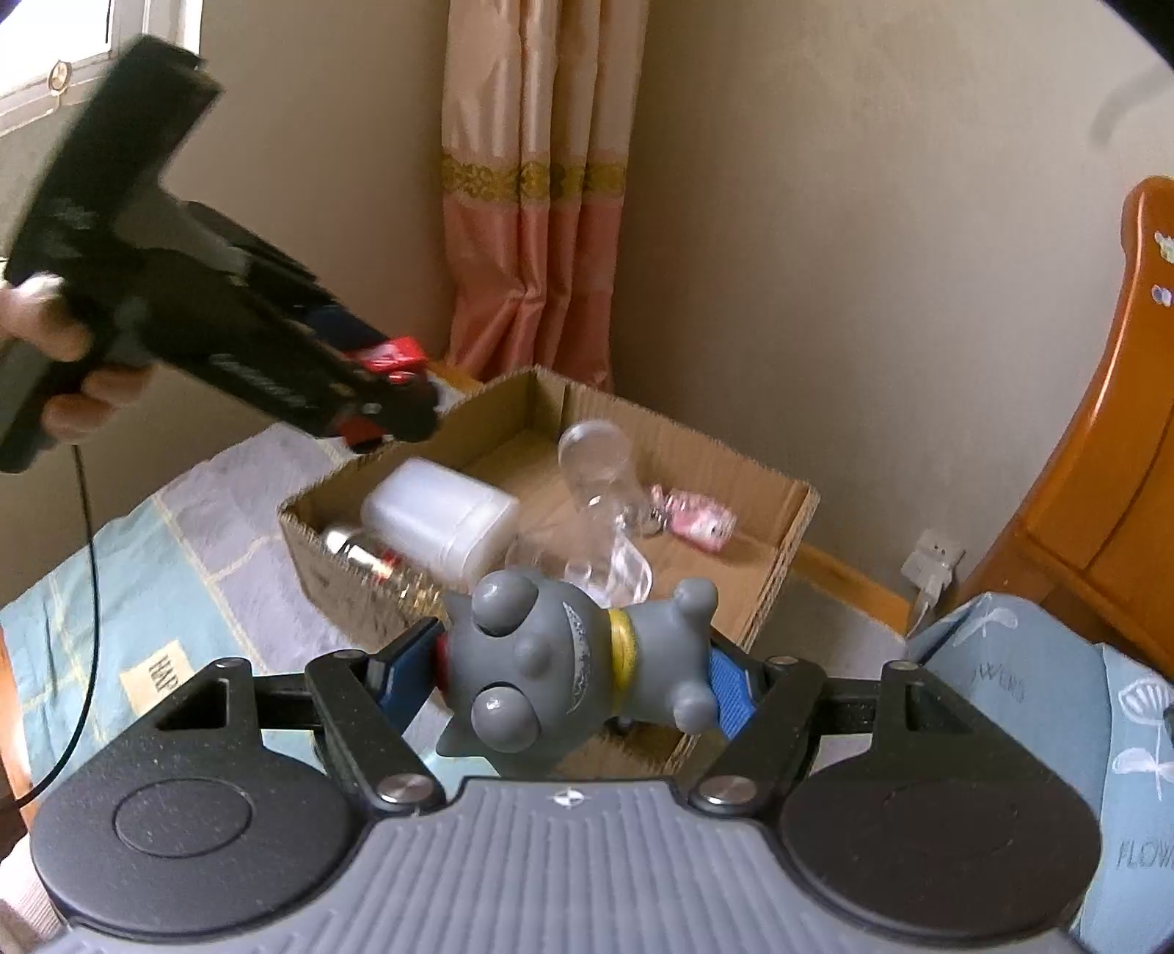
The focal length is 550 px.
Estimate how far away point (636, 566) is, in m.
0.307
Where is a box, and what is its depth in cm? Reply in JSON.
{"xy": [503, 432], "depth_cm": 45.3}
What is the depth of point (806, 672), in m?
0.088
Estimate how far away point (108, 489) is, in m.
0.501
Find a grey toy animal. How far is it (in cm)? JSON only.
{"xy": [540, 667], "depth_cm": 10.9}
